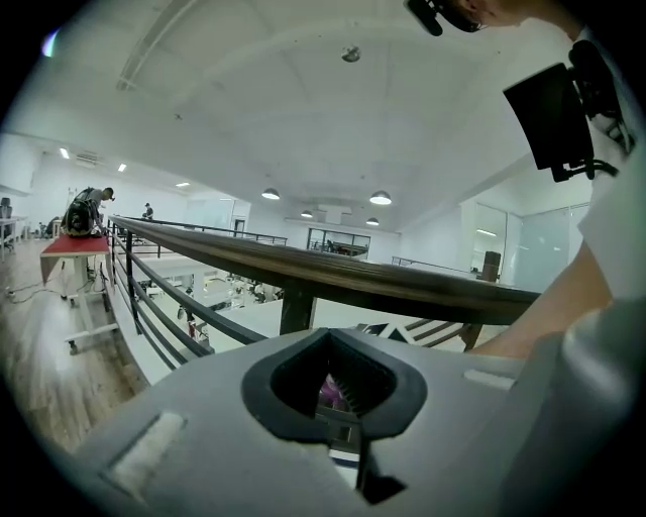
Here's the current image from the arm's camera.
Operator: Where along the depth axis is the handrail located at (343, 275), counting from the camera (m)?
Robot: 0.245 m
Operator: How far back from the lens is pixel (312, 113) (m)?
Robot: 2.414 m
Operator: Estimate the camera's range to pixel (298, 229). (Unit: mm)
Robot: 8462 mm
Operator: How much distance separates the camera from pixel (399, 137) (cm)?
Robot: 263.2 cm
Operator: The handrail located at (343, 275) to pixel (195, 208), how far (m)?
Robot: 9.200 m
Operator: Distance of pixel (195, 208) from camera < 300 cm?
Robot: no
